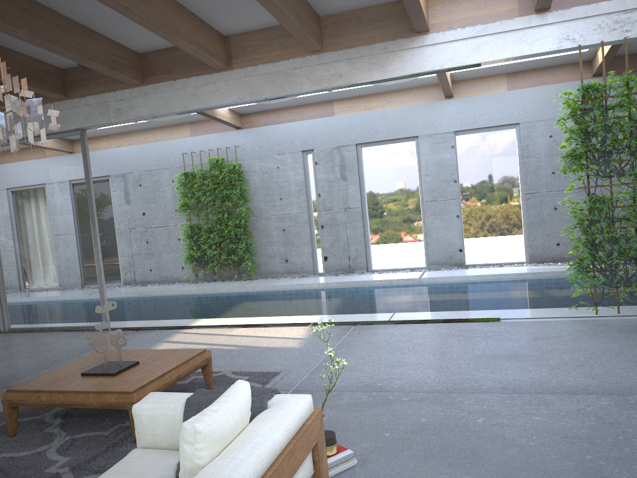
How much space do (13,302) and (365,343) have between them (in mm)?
5501

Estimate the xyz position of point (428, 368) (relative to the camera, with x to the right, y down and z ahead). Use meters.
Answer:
(0.92, 1.08, 4.60)

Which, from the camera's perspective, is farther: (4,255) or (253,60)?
(4,255)

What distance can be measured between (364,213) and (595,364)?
21.7 feet

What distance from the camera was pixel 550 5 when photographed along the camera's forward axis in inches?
211

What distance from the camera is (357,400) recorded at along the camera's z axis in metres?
4.02

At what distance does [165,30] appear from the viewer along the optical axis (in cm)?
529

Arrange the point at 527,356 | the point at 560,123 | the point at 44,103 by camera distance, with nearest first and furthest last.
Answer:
the point at 527,356, the point at 560,123, the point at 44,103

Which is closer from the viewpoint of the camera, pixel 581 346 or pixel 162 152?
pixel 581 346

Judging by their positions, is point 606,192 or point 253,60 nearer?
point 253,60

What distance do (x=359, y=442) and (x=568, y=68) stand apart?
27.4 ft

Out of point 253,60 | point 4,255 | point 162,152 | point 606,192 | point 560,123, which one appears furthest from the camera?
point 162,152

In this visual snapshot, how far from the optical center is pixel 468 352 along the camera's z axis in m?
4.93

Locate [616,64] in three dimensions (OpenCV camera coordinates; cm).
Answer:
(496, -290, 917)

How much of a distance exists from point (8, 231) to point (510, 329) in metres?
6.92

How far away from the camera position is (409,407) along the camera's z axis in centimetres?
380

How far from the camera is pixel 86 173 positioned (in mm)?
7454

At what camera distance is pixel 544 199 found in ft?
31.5

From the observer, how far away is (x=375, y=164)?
10.5m

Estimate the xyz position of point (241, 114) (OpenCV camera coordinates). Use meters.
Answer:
(-1.57, -2.54, 11.24)

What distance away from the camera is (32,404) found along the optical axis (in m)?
3.84

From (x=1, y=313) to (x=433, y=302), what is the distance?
20.6 feet

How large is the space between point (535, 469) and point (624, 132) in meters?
3.84
